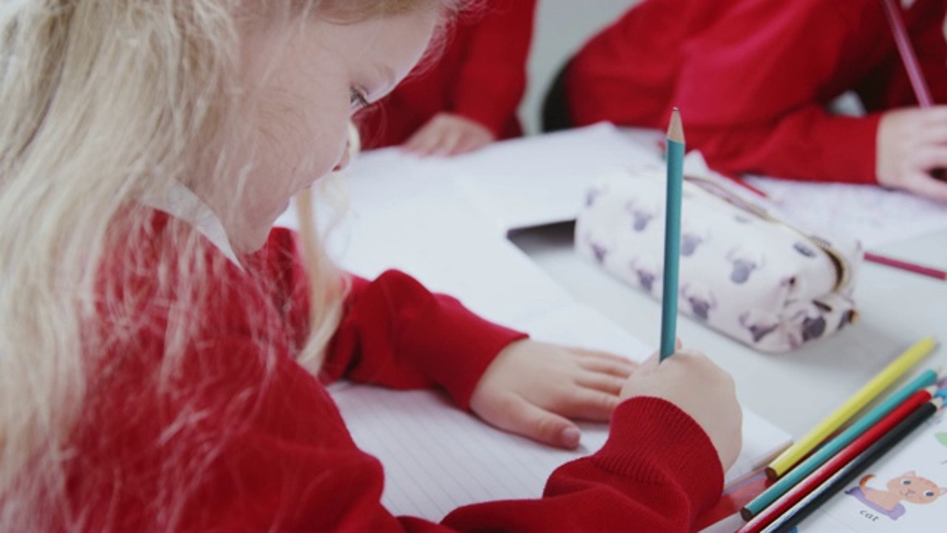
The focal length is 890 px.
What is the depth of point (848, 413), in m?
0.496
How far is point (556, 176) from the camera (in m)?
0.811
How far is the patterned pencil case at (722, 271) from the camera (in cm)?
57.9
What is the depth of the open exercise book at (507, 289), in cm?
65.9
